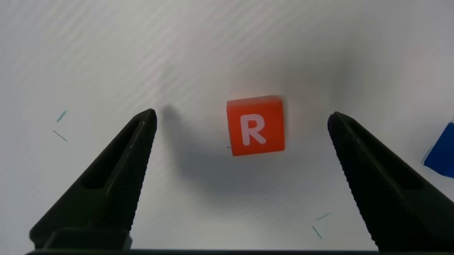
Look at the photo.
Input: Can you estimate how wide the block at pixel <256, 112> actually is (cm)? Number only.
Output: 3.0
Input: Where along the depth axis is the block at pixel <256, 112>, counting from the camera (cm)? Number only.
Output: 12.0
